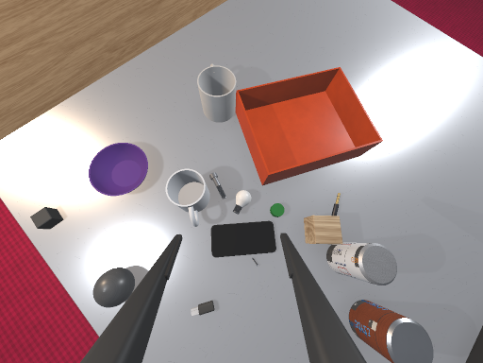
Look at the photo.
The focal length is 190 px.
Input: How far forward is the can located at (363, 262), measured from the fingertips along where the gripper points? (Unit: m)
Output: 0.09 meters.
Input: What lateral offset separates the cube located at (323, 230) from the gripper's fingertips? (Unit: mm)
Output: 176 millimeters right.
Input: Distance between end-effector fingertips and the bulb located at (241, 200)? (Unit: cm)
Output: 27 centimeters.
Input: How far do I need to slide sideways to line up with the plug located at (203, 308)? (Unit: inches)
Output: 3 inches left.
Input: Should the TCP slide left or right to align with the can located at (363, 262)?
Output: Right.
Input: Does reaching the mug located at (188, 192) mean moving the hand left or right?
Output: Left.
